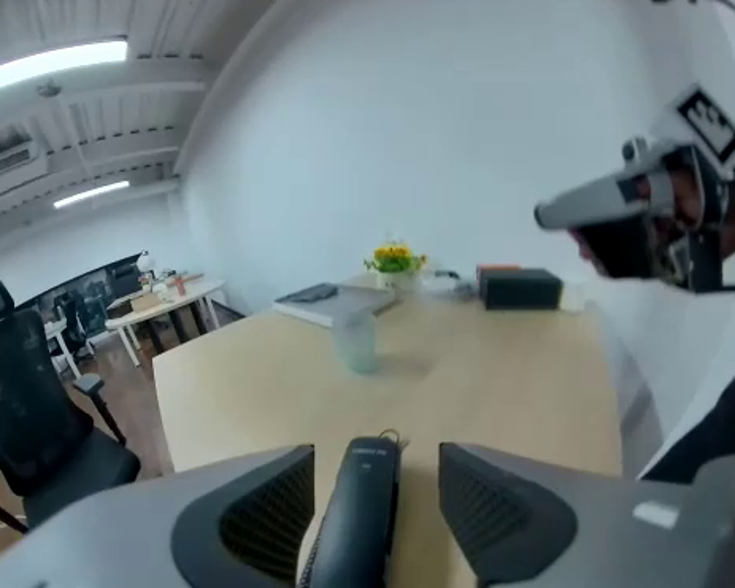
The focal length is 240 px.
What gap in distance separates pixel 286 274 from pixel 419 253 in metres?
1.202

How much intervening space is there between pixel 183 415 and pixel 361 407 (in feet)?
1.067

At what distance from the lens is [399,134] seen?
93.8 cm

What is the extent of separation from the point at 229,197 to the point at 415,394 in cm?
267.3

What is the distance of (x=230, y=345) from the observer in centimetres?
59.9

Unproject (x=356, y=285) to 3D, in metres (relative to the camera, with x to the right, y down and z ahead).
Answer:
(-0.044, -0.035, 0.954)

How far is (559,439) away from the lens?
0.679 ft

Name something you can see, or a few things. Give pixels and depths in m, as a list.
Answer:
- handset (354,550): 0.105 m

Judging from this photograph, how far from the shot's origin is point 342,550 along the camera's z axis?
0.105m

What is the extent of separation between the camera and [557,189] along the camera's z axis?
619 mm

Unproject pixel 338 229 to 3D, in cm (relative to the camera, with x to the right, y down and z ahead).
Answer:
(-15.9, -36.0, 133.7)

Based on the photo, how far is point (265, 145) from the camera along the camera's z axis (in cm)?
159.3

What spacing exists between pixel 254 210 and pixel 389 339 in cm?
192.4

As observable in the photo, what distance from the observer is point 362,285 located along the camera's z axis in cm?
93.8

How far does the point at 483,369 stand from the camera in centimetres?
37.2

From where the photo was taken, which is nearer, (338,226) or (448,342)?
(448,342)

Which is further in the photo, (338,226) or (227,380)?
(338,226)

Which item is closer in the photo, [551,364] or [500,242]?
[551,364]
